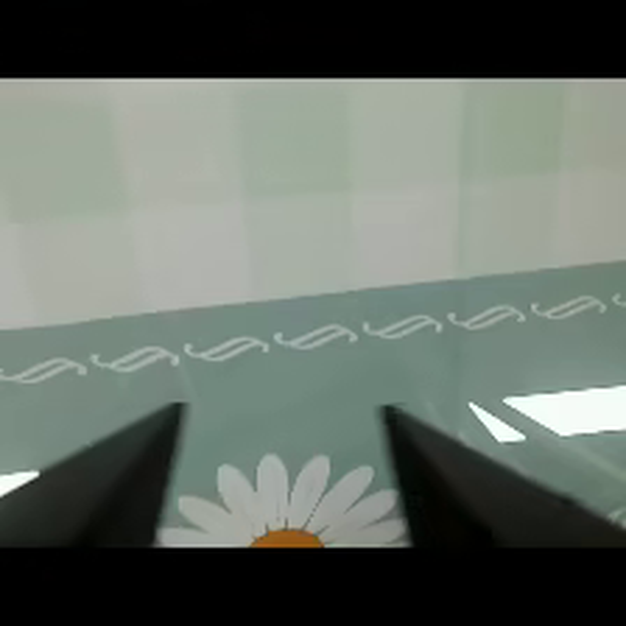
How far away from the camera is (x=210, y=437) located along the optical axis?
0.280 metres

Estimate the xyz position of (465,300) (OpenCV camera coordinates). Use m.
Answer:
(0.070, -0.010, 0.272)

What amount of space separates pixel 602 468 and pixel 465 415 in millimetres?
80

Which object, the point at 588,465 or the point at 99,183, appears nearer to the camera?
the point at 99,183

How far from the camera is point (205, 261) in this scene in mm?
250

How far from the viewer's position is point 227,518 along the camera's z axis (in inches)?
11.70

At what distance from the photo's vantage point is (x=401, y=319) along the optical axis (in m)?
0.271

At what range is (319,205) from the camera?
0.248 metres

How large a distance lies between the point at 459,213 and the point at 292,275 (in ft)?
0.224

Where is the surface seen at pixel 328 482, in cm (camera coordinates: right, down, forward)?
(1.6, 7.0, 29.8)

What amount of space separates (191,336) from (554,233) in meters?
0.149

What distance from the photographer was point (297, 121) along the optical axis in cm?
23.5

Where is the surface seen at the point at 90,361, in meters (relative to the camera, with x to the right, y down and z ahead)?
(-0.078, 0.015, 0.259)

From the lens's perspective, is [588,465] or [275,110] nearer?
[275,110]

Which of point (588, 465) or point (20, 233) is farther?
point (588, 465)

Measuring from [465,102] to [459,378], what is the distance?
0.371 feet

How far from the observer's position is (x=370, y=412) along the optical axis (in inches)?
11.27

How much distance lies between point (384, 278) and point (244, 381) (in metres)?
0.069

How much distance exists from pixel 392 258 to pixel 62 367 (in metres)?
0.134

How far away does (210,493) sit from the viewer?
0.953ft

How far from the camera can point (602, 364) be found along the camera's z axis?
29.4 cm
